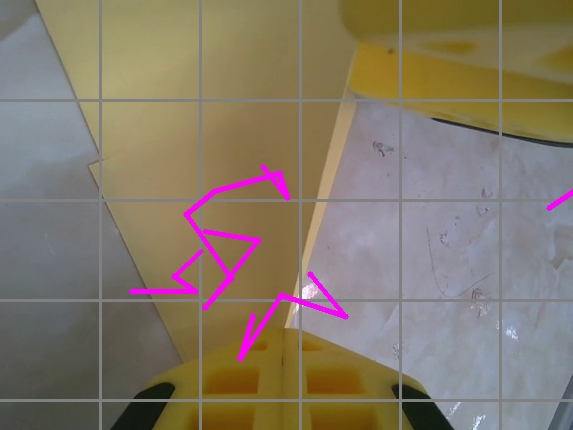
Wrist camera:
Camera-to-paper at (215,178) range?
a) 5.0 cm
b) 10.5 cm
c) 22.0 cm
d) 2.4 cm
b) 10.5 cm
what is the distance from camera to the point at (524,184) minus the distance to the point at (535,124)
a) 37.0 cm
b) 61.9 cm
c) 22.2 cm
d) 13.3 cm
d) 13.3 cm
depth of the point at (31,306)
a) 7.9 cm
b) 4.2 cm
a) 7.9 cm
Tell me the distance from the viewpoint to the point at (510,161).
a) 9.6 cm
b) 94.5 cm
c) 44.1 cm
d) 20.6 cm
d) 20.6 cm
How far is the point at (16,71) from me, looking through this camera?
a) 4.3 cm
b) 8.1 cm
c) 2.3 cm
b) 8.1 cm
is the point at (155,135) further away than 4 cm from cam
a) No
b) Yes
b) Yes
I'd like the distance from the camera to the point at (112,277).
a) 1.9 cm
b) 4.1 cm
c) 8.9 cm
c) 8.9 cm
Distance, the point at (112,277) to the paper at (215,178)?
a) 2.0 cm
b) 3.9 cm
b) 3.9 cm
